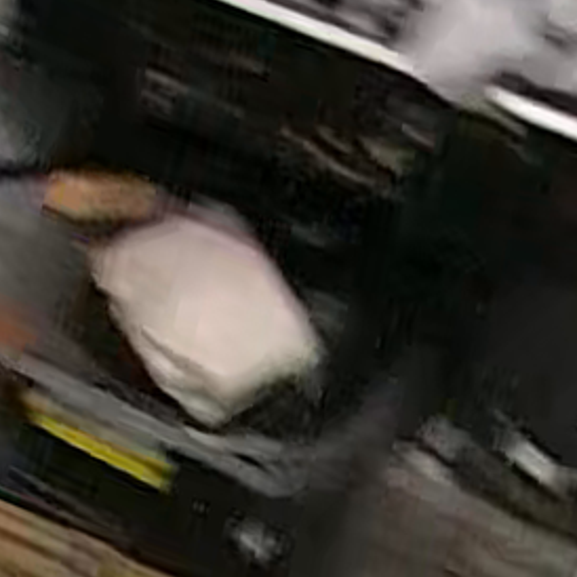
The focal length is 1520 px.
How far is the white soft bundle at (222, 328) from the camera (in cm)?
146.8
